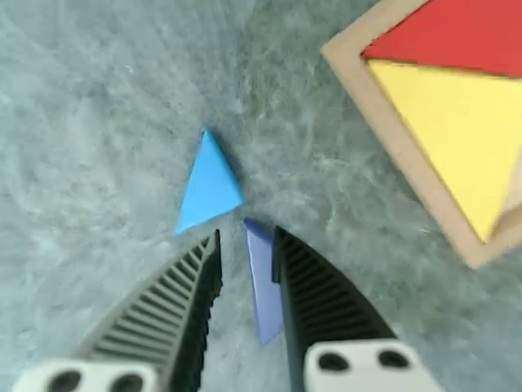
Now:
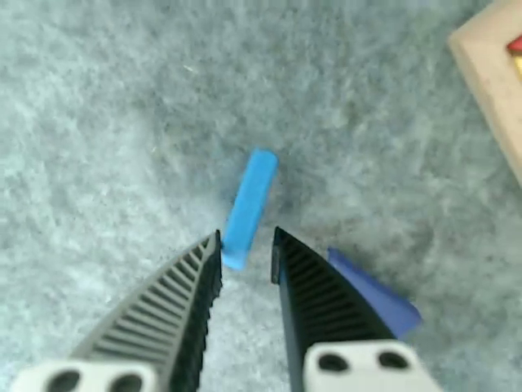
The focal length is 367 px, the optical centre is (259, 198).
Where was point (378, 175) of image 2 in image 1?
[280, 156]
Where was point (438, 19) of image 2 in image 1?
[312, 32]
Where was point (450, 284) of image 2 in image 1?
[352, 253]
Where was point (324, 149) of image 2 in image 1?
[235, 132]
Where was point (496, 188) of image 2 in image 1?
[378, 168]
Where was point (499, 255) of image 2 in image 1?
[390, 227]
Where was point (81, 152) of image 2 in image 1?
[45, 133]
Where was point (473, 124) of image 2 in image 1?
[351, 115]
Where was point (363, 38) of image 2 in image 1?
[257, 46]
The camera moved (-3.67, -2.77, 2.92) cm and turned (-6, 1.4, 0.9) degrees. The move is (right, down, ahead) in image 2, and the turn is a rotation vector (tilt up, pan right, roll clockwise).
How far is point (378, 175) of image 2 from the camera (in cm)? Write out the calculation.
Same point in image 1: (280, 156)
Lens distortion: small
Without the rotation = (280, 156) rotated by (6, -1.4, -0.9) degrees = (270, 116)
Disparity in x = 270 - 378 = -108 px
Pixels from centre = 270 - 259 = 11 px
Depth = (focal length * move right - pixels from centre * move ahead) / disparity = (367 * (-3.67) - 11 * 2.92) / (-108) = (-1346.89 - 32.12) / (-108) = -1379.01 / (-108) = 12.8 cm
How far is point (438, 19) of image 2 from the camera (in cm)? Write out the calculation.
Same point in image 1: (312, 32)
Lens distortion: small
Without the rotation = (312, 32) rotated by (6, -1.4, -0.9) degrees = (302, -17)
Disparity in x = 302 - 438 = -136 px
Pixels from centre = 302 - 259 = 43 px
Depth = (focal length * move right - pixels from centre * move ahead) / disparity = (367 * (-3.67) - 43 * 2.92) / (-136) = (-1346.89 - 125.56) / (-136) = -1472.45 / (-136) = 10.8 cm
